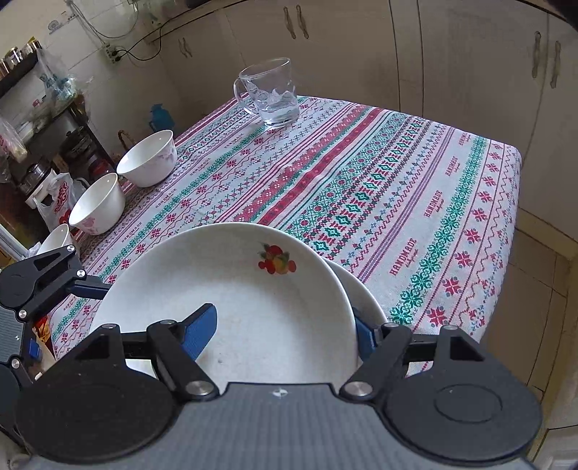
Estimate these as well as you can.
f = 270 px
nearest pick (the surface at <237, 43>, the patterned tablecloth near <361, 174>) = the patterned tablecloth near <361, 174>
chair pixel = not found
